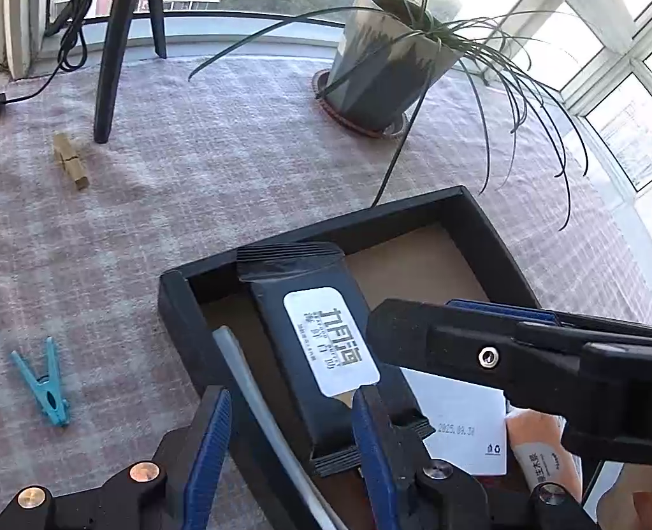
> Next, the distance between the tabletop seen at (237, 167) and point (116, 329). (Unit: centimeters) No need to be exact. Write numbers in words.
eighteen centimetres
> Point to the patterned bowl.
no patterned bowl in this image
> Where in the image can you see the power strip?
not visible
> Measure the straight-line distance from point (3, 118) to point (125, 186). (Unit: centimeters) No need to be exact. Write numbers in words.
sixteen centimetres
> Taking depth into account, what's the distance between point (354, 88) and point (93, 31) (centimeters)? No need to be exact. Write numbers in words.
thirty-one centimetres
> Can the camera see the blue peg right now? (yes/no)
yes
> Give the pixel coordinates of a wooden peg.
(71, 161)
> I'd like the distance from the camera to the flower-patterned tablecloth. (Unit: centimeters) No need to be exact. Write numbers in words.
not in this picture
